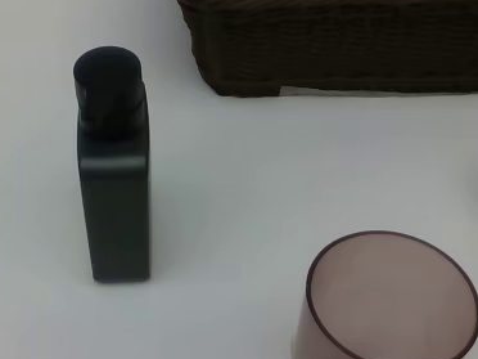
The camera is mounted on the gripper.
The real width of the dark pump bottle is roughly 0.032 m.
The segment joining the dark pump bottle near column 112, row 130 and the mauve cup near column 392, row 310 has a length of 0.150 m.
The depth of the mauve cup is 0.351 m.
The distance from the camera to the dark pump bottle is 0.351 m.
